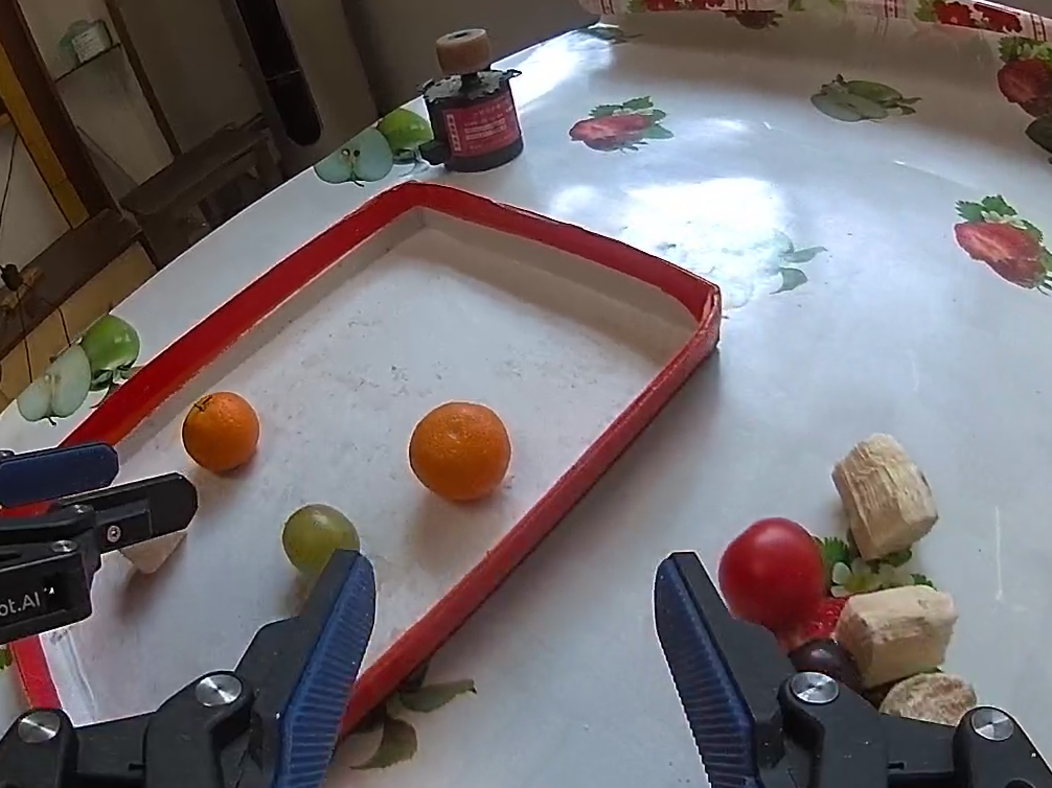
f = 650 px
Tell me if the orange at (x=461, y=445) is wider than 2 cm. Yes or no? yes
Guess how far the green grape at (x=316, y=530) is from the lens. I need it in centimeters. ~20.7 cm
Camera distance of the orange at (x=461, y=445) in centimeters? ~21.3 cm
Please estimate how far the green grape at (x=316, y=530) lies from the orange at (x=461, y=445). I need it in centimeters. ~5.7 cm
